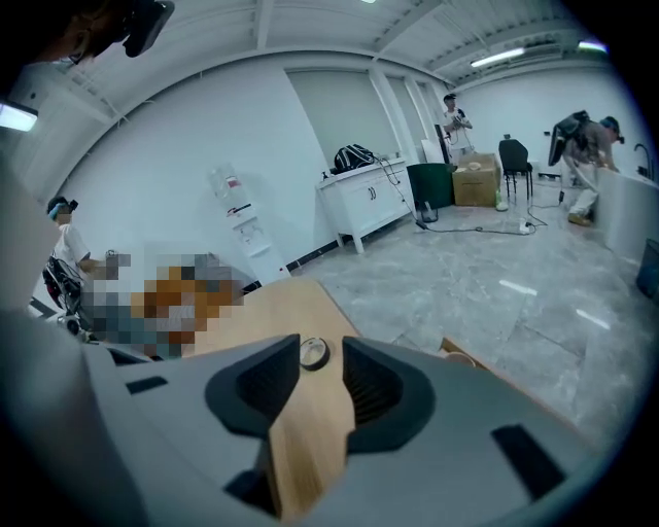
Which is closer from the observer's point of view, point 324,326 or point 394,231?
point 324,326

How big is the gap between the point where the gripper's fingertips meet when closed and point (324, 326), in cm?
22.0

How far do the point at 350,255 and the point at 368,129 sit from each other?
1.994 m

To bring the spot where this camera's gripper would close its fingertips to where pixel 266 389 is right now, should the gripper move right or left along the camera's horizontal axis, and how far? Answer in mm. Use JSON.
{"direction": "left", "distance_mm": 21}

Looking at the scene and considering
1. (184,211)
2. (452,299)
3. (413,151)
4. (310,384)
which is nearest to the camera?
(310,384)

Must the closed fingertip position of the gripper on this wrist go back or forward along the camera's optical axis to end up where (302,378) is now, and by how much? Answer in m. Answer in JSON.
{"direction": "forward", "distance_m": 0.116}

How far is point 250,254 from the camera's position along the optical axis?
134.9cm

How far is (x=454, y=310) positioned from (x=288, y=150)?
1.986m

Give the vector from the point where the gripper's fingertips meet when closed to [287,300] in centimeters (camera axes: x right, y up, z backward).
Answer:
(-8.9, -5.6, -35.2)

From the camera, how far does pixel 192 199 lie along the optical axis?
1273mm

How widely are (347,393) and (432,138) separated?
410.4 cm

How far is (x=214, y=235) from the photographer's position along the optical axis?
146.1 cm

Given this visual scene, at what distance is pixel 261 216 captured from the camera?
5.191ft

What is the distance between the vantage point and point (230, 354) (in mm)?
69

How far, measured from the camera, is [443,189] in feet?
5.409

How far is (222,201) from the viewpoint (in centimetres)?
121.2

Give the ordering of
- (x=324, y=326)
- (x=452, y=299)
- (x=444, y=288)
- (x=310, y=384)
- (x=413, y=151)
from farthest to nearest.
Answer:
1. (x=413, y=151)
2. (x=444, y=288)
3. (x=452, y=299)
4. (x=324, y=326)
5. (x=310, y=384)

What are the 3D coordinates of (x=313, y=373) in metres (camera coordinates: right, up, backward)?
(-0.010, -0.180, -0.226)

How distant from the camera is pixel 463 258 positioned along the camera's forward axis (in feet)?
2.878

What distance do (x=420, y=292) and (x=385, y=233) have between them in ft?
3.773

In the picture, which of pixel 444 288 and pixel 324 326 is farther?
pixel 444 288

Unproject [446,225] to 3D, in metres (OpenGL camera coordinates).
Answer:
(1.359, 0.410, -1.372)

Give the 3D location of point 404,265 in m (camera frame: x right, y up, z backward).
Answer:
(0.663, -0.008, -1.129)

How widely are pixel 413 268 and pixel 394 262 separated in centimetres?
17.5

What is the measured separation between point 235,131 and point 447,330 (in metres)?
2.345

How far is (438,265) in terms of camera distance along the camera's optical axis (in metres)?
0.957

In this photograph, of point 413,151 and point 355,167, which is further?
point 413,151
